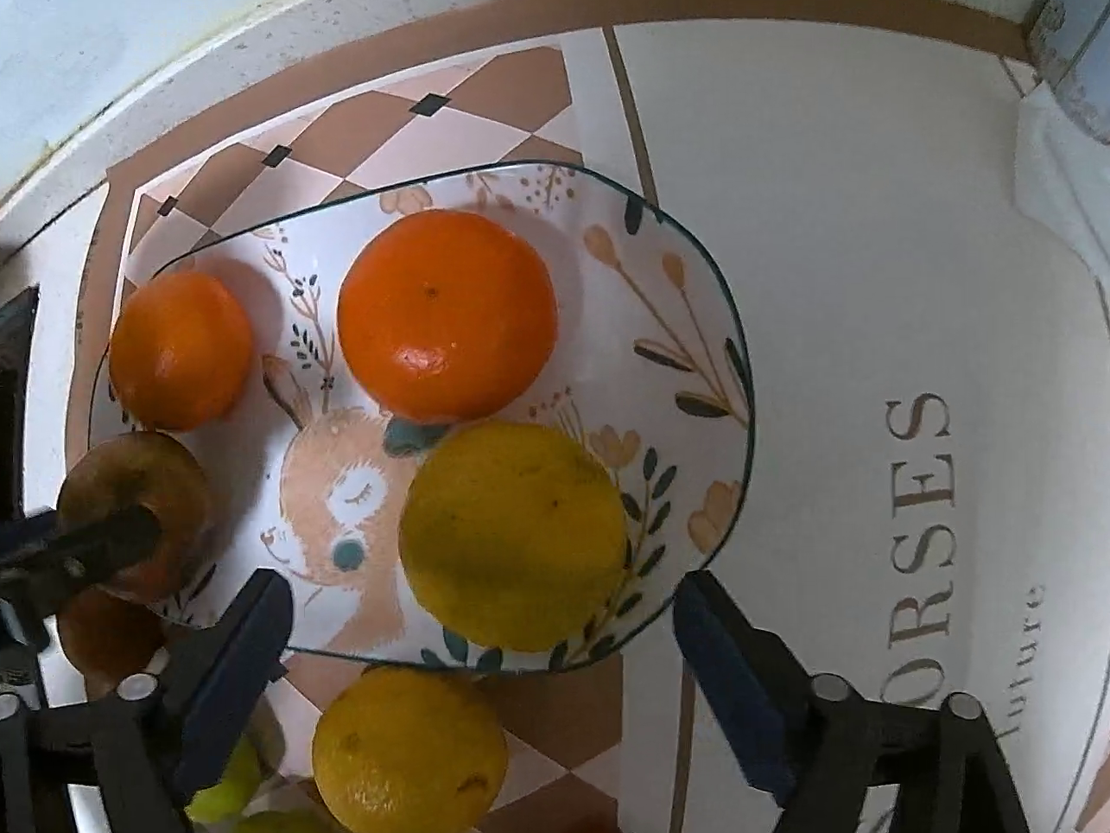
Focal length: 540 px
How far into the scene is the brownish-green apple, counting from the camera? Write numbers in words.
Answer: Sixteen centimetres
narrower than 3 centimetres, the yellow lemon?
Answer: No
